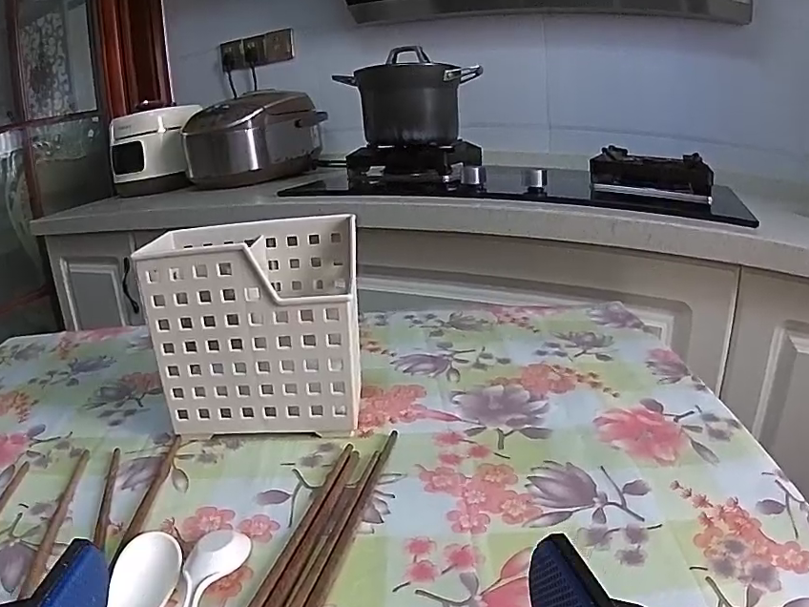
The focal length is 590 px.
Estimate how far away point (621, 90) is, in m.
1.037
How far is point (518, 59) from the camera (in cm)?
113.0
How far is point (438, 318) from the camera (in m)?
0.646
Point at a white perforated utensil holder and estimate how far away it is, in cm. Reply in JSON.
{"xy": [249, 310], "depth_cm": 39.2}
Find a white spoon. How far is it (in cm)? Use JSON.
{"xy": [143, 577], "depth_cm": 29.3}
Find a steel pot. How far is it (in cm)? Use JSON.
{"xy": [408, 99], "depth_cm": 97.3}
